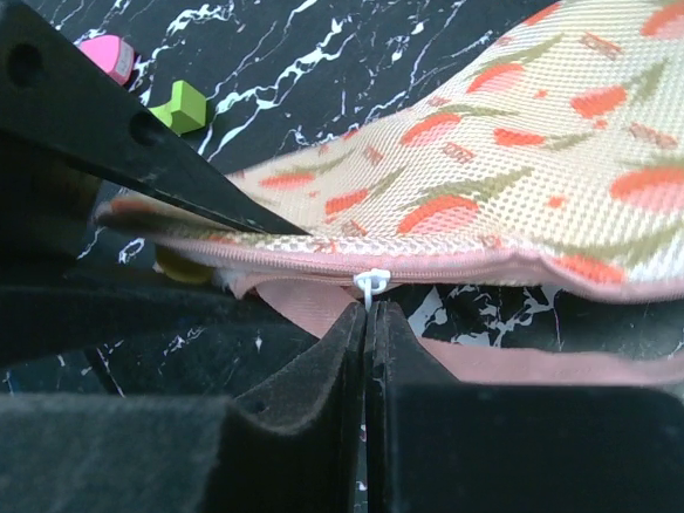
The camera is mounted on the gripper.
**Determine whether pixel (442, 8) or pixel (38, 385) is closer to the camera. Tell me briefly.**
Going with pixel (442, 8).

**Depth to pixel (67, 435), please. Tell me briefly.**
Estimated at 1.3 in.

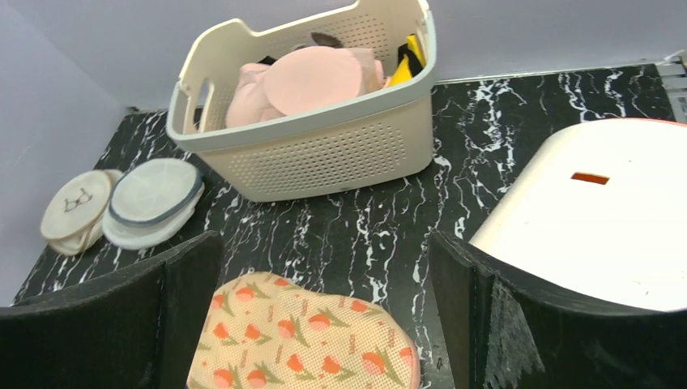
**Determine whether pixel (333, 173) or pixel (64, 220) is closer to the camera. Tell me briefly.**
Going with pixel (333, 173).

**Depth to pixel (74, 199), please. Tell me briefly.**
Estimated at 28.2 in.

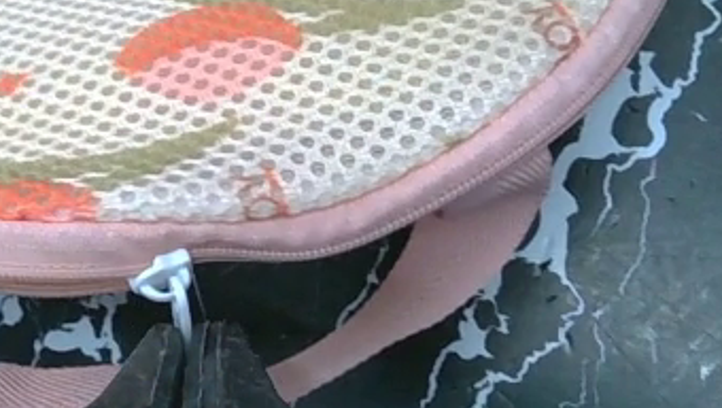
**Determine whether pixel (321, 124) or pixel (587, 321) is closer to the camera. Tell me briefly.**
Going with pixel (321, 124).

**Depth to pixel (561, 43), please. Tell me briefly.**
Estimated at 6.1 in.

